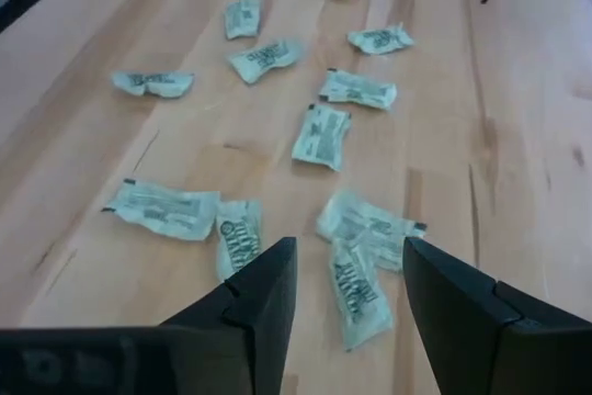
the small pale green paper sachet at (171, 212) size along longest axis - 6 cm
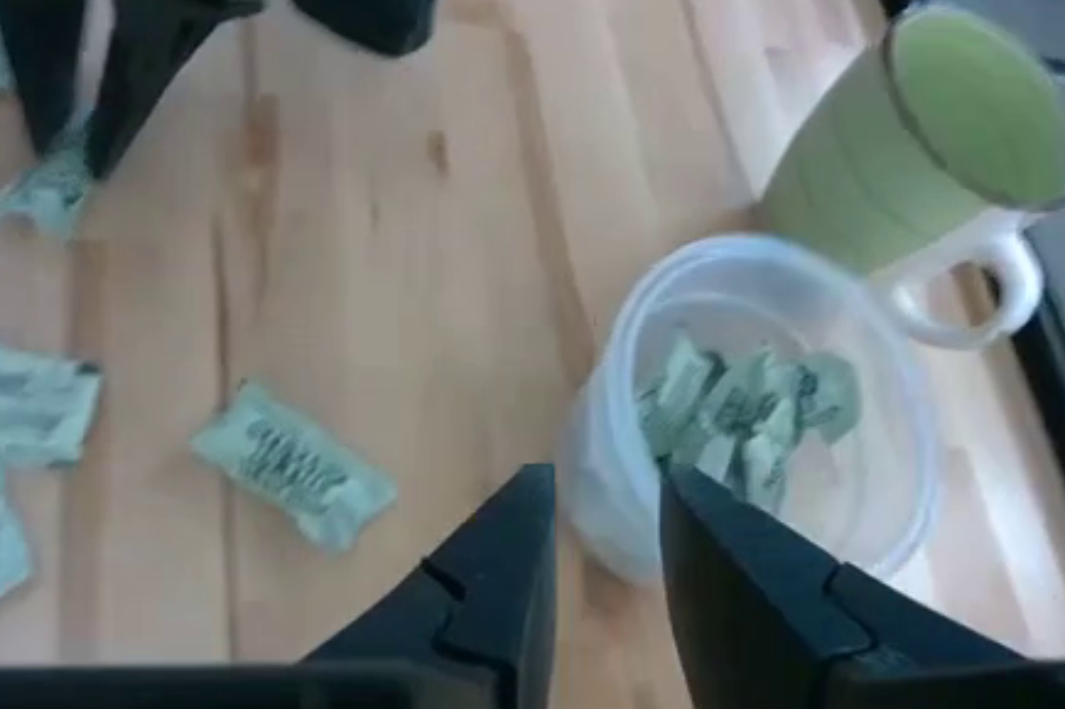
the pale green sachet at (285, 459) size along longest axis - 6 cm
